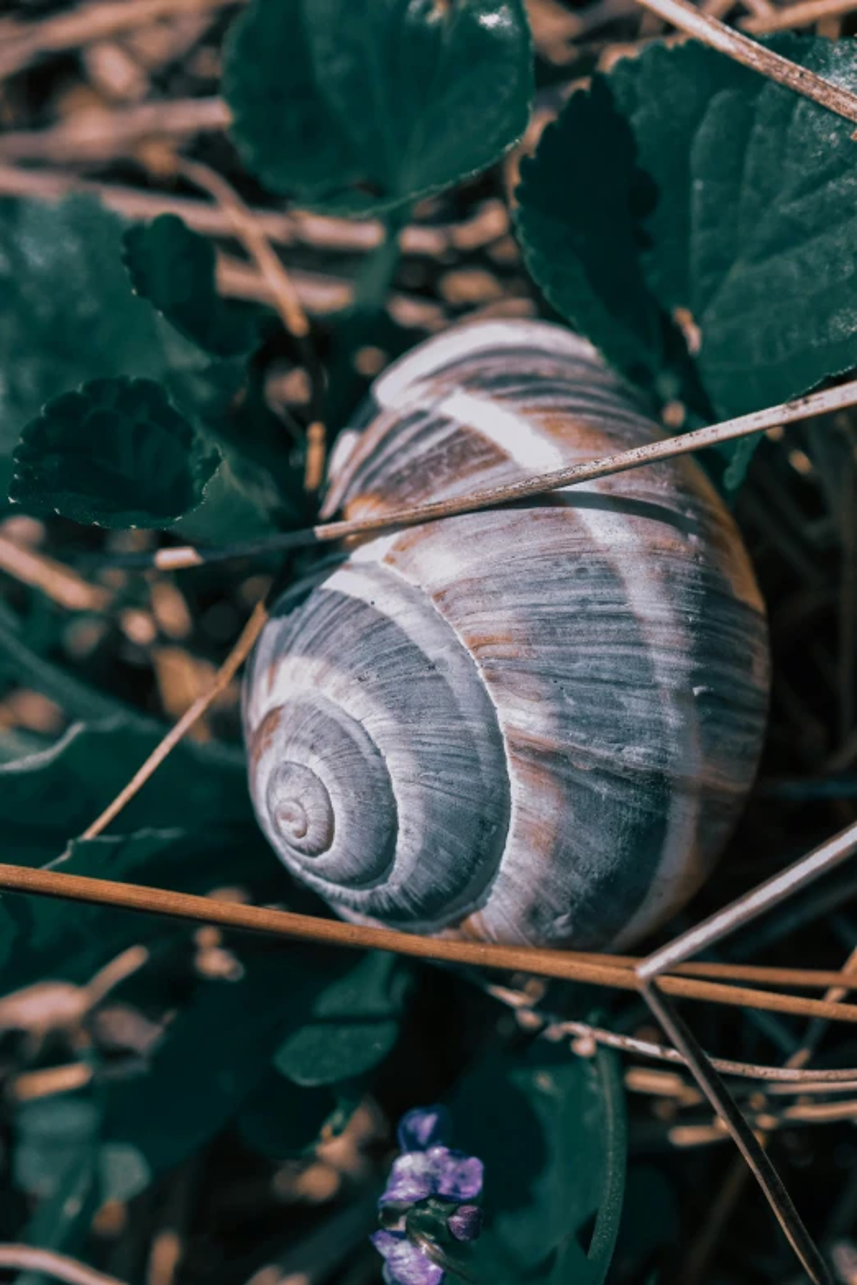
1. Does the width of the snail shell at (511, 662) exceed 0.6 inches? Return a boolean.
True
